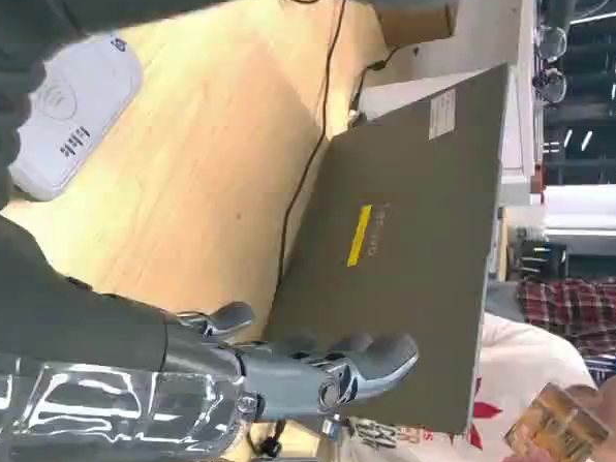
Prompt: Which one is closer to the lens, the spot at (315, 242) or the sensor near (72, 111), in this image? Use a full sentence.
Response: Looking at the spot at (315, 242) and the sensor near (72, 111), what sits nearer the lens is the sensor near (72, 111).

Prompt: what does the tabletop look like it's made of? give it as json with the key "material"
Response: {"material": "wood"}

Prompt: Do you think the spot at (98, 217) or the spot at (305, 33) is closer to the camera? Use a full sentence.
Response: In this photo, of the spot at (98, 217) and the spot at (305, 33), the one closer to the camera is the spot at (98, 217).

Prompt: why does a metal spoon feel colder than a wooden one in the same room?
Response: metal conducts heat away from your hand faster than wood does, so it feels colder even at the same temperature.

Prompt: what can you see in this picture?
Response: there's a grey robot hand, a dark flat panel with a yellow label, a white rounded device, some black cables, a light tabletop and a person in the background.

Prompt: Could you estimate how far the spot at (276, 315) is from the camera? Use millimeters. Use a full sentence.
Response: The spot at (276, 315) lies at roughly 512 millimetres from the camera.

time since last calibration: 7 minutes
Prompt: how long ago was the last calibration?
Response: 7 minutes ago

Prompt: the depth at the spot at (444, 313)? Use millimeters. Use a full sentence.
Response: The estimated depth of the spot at (444, 313) from the camera is 355 millimetres.

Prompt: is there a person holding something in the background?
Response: yes, there is

